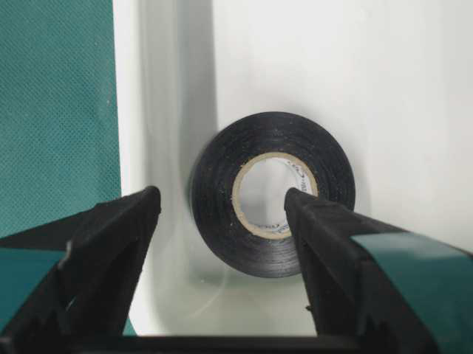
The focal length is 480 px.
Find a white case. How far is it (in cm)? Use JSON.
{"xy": [370, 74], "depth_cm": 22.9}
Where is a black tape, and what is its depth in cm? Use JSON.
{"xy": [273, 129], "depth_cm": 20.3}
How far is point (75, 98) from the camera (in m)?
0.210
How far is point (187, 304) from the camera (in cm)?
20.3
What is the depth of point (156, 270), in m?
0.185
